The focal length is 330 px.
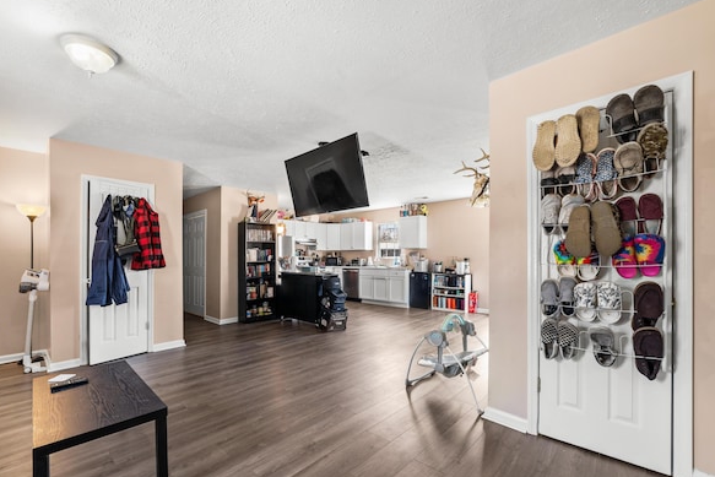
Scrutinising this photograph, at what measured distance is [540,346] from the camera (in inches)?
89.1

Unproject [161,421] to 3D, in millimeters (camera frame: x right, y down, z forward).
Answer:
(-991, 922, 1631)

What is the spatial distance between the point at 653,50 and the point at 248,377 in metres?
3.91

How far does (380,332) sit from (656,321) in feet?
12.3

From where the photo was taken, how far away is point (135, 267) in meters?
3.87

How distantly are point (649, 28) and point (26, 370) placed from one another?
5.92 meters

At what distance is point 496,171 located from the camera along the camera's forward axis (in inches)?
99.8

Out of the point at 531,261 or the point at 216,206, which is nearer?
the point at 531,261

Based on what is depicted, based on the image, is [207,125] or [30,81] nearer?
[30,81]

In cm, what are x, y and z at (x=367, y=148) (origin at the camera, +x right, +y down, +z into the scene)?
(11, -105, 395)

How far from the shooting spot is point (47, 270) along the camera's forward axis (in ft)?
11.4

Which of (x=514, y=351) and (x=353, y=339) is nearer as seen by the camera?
(x=514, y=351)

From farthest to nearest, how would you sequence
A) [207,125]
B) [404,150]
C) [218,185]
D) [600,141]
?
[218,185] > [404,150] > [207,125] > [600,141]

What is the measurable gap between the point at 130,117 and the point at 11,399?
2.68 m

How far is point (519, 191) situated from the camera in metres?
2.40

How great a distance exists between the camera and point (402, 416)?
254 cm

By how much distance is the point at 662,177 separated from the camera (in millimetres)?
1914

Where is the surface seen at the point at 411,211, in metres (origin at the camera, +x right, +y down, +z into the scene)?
(1.26, -0.64, 8.01)

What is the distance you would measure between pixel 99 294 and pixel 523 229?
165 inches

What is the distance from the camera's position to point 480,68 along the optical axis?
2.33 metres

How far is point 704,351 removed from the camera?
178 centimetres

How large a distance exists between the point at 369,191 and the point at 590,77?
175 inches

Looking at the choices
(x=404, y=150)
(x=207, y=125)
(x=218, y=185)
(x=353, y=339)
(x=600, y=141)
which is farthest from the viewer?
(x=218, y=185)
